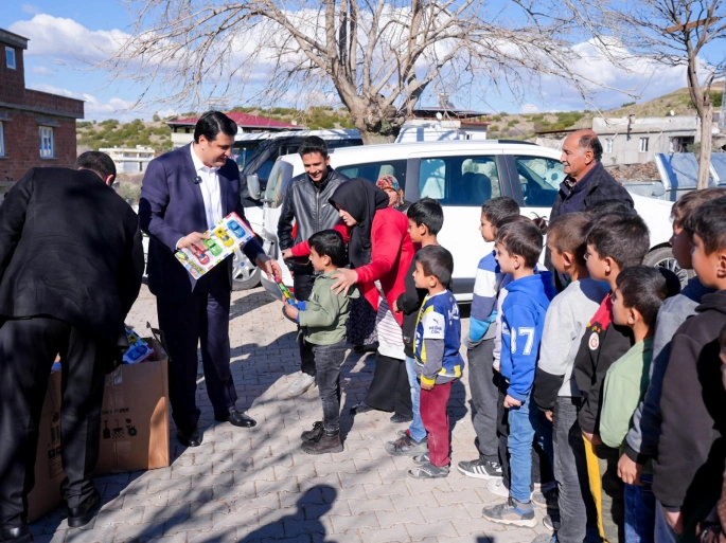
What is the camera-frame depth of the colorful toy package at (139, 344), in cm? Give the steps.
Edge pixels: (126, 325), (126, 364)
Real span across the view ≈ 26.6 cm
Span in pixels = 364 - 325 = 39 px
Focal length ≈ 660 px
Depth = focal length · real span / span in pixels = 660 · 26.6 / 39 = 450.2 cm
